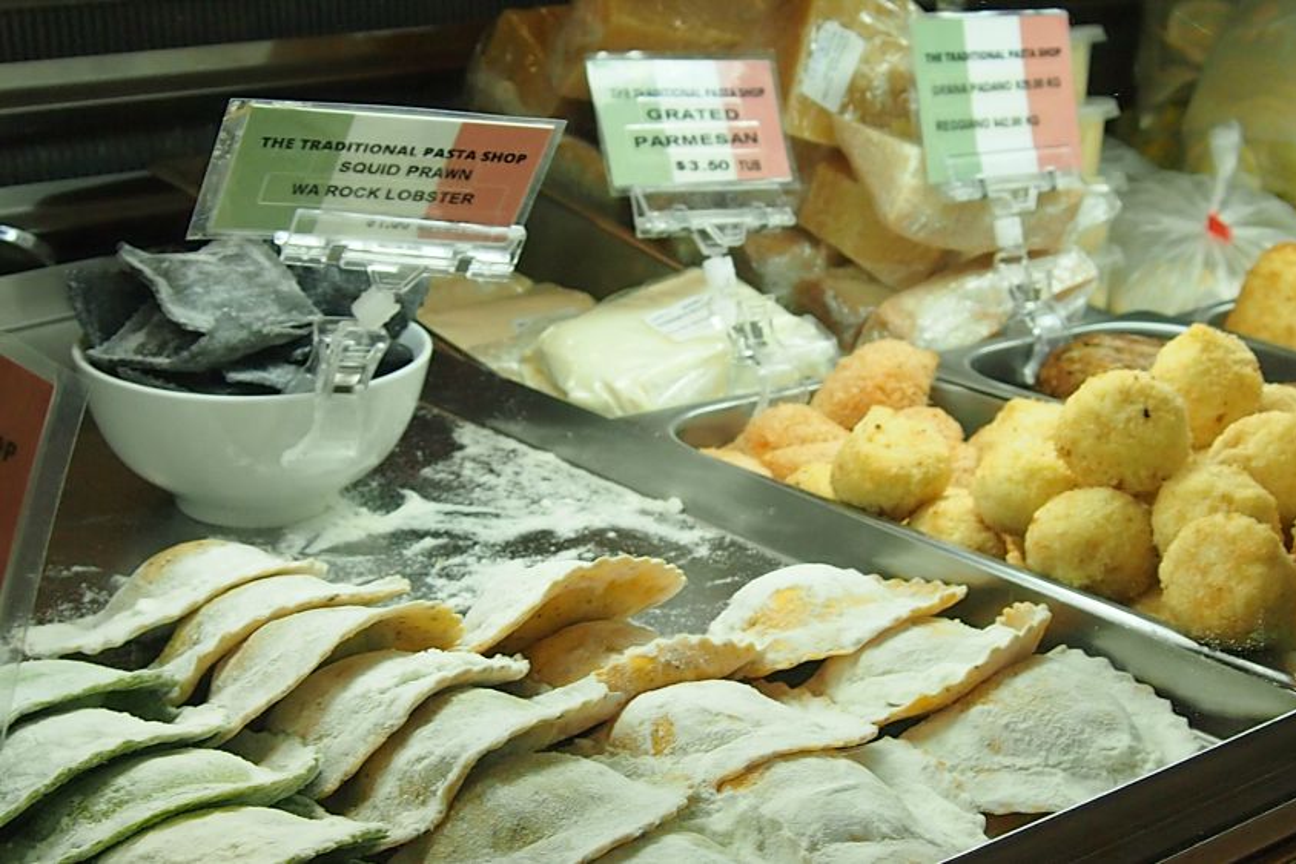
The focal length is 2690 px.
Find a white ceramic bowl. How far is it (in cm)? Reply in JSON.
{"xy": [249, 441], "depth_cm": 113.5}
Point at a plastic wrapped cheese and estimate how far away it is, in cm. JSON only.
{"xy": [670, 349], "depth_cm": 137.5}
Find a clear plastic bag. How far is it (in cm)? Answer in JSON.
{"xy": [1195, 235], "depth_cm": 160.0}
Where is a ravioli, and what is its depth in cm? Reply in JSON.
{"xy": [163, 596], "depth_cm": 102.2}
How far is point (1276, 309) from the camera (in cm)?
148.6
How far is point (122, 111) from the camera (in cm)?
137.7
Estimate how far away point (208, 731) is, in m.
0.938
